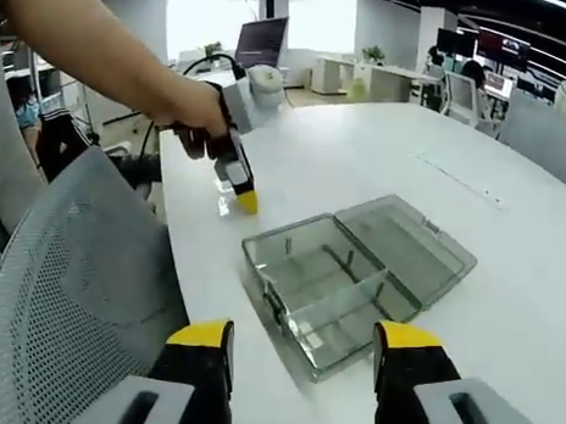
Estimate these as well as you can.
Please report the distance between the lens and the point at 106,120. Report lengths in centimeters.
About 327.2 centimeters
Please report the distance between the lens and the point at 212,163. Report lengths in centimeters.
About 52.5 centimeters
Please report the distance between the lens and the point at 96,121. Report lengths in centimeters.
About 310.7 centimeters
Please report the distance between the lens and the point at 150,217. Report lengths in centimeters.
About 34.4 centimeters
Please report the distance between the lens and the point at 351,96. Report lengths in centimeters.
About 371.5 centimeters
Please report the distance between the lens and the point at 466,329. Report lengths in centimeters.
About 21.3 centimeters
